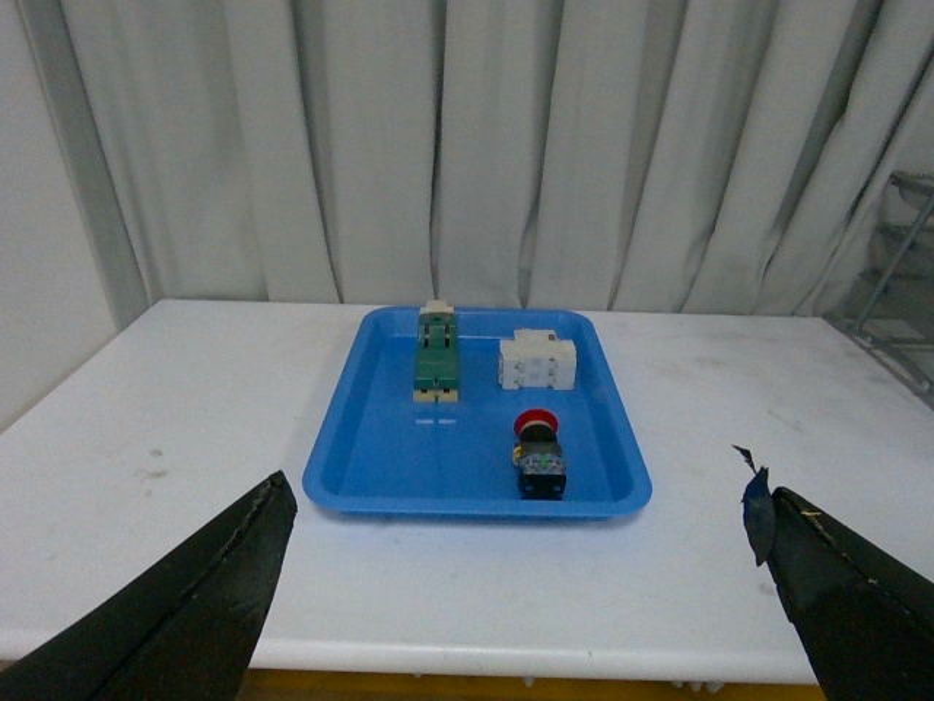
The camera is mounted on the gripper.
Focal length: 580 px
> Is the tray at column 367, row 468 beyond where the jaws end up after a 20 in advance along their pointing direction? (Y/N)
N
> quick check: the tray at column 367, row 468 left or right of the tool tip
Confirmed: left.
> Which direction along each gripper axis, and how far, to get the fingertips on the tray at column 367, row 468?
The gripper should go 3.6 in to the left, 10.2 in down and 12.0 in forward.
